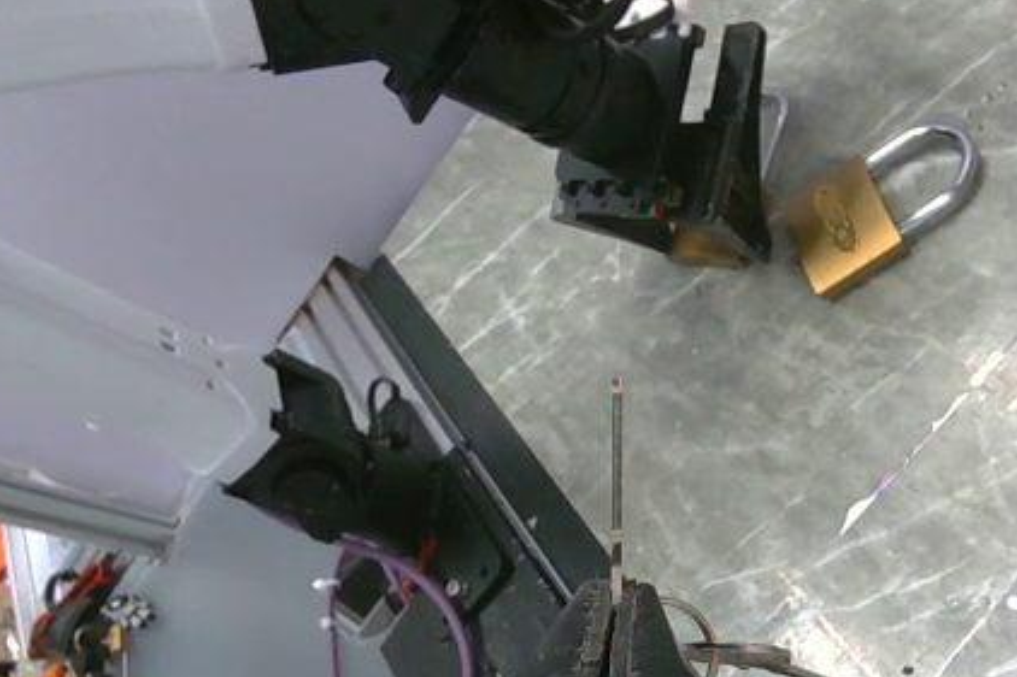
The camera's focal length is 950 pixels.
> How long does the padlock measure from end to end? Report lengths in millimetres. Roughly is fine.
Roughly 100mm.
